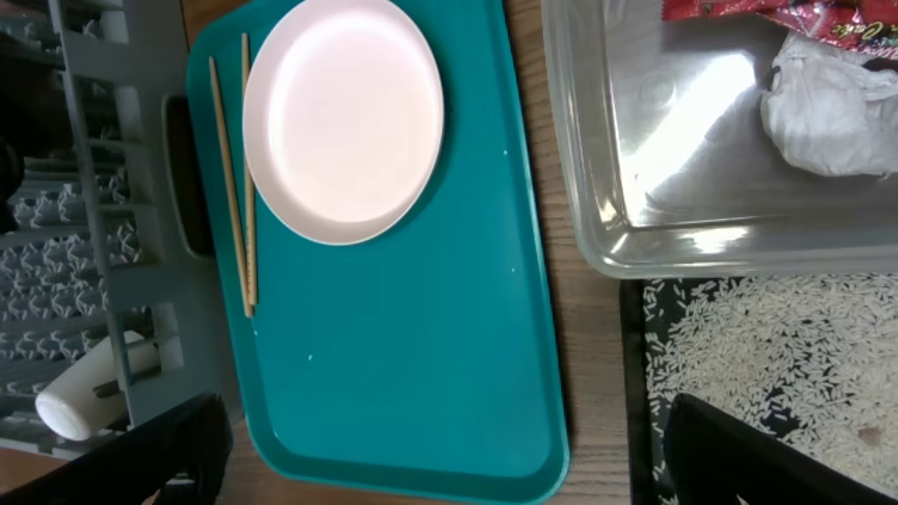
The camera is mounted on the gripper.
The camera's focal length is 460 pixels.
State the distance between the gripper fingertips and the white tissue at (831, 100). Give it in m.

~0.232 meters

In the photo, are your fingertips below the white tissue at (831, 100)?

yes

